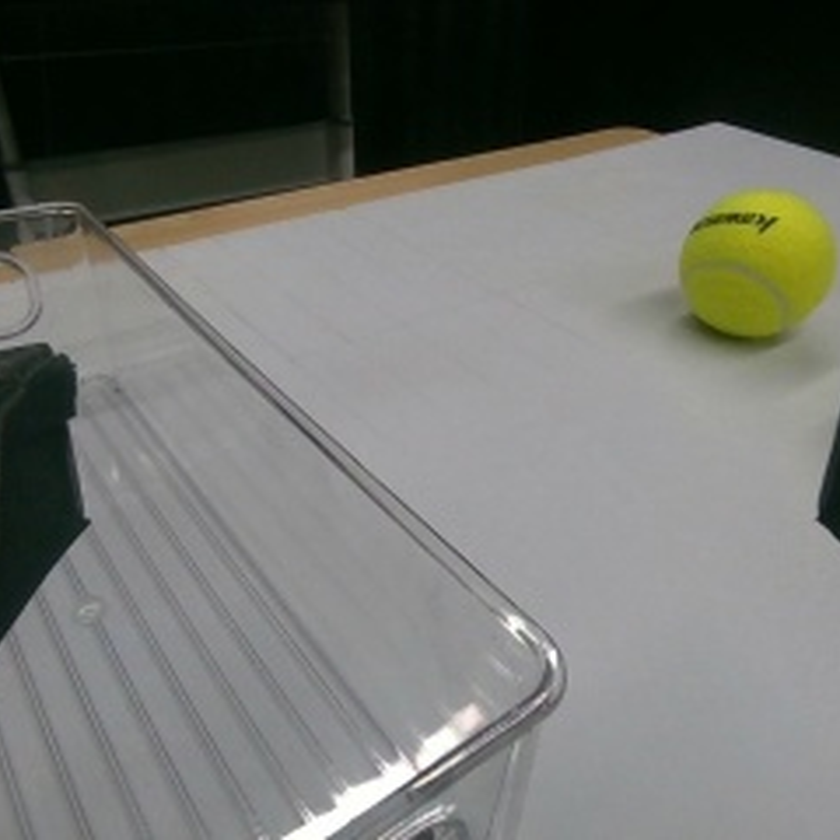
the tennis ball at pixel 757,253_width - 6.4cm.
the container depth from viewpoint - 19.3cm.
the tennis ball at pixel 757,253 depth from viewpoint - 31.7cm.
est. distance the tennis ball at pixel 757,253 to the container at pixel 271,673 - 25.8cm.
